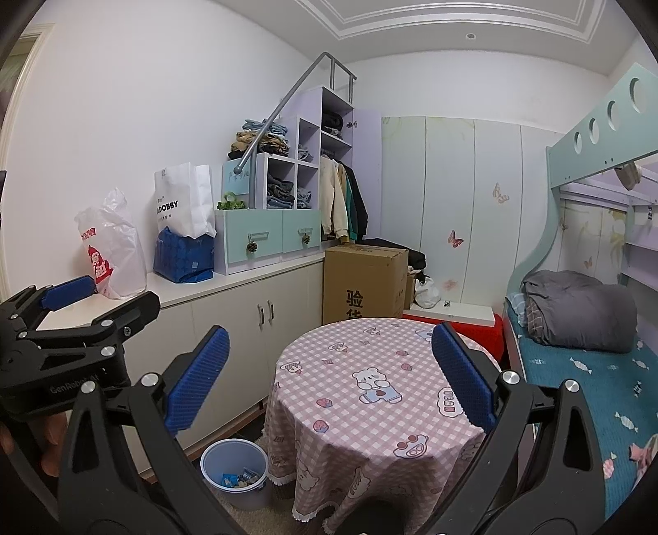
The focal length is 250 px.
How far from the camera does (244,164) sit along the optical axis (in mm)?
1131

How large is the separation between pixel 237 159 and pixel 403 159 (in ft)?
4.23

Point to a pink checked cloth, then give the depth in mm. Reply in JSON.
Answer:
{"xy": [370, 387], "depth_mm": 488}

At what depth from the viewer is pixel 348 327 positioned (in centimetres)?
78.7

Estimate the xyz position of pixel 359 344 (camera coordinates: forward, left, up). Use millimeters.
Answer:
(679, -82, -255)

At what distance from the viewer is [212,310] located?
2.971 feet

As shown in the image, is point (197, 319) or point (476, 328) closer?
point (197, 319)

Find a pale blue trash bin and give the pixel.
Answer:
(234, 471)

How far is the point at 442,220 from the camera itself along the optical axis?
1.83 m

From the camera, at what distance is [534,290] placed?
125.0cm

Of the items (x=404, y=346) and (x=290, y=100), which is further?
(x=290, y=100)

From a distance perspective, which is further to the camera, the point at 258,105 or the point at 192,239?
the point at 258,105

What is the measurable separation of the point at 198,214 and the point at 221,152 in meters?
0.61

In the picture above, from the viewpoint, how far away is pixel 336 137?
69.92 inches

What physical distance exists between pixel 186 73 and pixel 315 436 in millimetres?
1692

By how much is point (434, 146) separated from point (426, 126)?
19.1 centimetres

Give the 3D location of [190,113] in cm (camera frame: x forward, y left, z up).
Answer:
(110.3, 78.5, 78.1)

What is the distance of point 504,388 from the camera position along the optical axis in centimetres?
6.3

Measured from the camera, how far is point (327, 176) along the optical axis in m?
1.66
